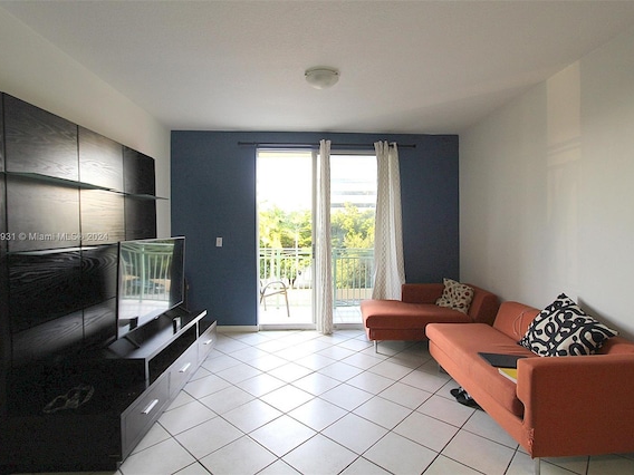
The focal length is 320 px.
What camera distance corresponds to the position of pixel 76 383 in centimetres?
207

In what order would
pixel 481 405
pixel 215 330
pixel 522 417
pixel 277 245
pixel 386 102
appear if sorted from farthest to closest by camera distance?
pixel 277 245 > pixel 215 330 > pixel 386 102 > pixel 481 405 > pixel 522 417

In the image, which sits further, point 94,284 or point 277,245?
point 277,245

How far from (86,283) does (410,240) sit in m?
3.48

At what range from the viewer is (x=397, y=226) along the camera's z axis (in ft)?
13.5

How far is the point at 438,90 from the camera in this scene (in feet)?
9.34

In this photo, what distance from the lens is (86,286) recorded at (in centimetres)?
224

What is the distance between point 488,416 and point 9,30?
12.6 feet

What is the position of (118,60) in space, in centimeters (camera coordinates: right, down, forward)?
(-142, -127, 235)

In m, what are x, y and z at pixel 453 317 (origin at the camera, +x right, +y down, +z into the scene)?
(1.41, 0.82, 3.31)

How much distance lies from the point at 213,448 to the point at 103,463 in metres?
0.57

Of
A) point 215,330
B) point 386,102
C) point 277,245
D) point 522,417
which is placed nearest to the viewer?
point 522,417

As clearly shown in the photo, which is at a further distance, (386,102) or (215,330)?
(215,330)

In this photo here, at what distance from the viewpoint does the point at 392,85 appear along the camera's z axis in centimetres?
272

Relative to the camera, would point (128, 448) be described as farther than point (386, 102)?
No

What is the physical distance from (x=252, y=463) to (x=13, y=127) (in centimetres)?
222

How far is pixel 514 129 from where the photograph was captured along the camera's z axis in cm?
311

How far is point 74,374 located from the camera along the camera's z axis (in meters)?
2.11

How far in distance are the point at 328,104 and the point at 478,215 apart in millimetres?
2196

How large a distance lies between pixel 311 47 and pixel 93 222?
6.49ft

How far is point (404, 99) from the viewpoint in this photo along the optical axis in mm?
3060

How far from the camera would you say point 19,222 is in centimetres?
176

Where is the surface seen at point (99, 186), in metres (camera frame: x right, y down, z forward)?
(-1.55, -0.36, 2.35)
